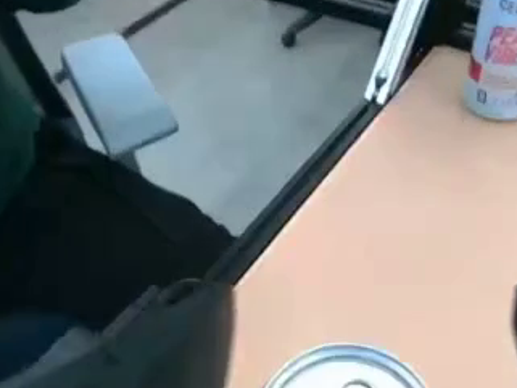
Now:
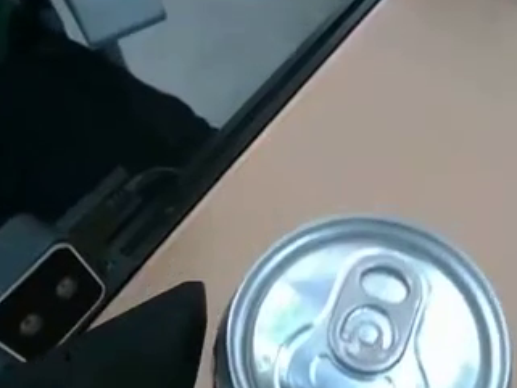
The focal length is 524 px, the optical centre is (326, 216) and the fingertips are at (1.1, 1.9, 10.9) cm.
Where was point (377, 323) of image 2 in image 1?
out of view
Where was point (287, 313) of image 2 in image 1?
out of view
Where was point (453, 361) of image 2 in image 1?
out of view
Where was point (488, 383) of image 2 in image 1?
out of view
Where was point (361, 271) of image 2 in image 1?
[343, 384]
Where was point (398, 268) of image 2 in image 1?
[368, 381]
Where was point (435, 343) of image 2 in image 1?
out of view
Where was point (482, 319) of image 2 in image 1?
out of view
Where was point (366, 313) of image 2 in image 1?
out of view
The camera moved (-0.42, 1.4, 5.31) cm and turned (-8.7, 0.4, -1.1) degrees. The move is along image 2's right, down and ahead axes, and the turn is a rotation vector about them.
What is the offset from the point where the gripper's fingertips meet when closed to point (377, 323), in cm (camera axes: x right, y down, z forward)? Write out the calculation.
Same point in image 1: out of view, so can't triangulate
Depth by eye ≈ 9.6 cm
Right of the camera = (x - centre x) * depth / focal length = (377 - 326) * 9.6 / 524 = 0.9 cm
Down from the camera = (y - centre y) * depth / focal length = (323 - 216) * 9.6 / 524 = 2.0 cm
From the fingertips = (right, down, depth) - fingertips = (0.9, 2.0, 9.6) - (1.1, 1.9, 10.9) = (-0.2, 0.1, -1.3) cm
Between the fingers? yes
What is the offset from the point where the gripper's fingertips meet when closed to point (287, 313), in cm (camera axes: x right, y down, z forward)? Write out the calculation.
Same point in image 1: out of view, so can't triangulate
Depth by eye ≈ 9.8 cm
Right of the camera = (x - centre x) * depth / focal length = (287 - 326) * 9.8 / 524 = -0.7 cm
Down from the camera = (y - centre y) * depth / focal length = (313 - 216) * 9.8 / 524 = 1.8 cm
From the fingertips = (right, down, depth) - fingertips = (-0.7, 1.8, 9.8) - (1.1, 1.9, 10.9) = (-1.8, -0.1, -1.1) cm
Between the fingers? yes
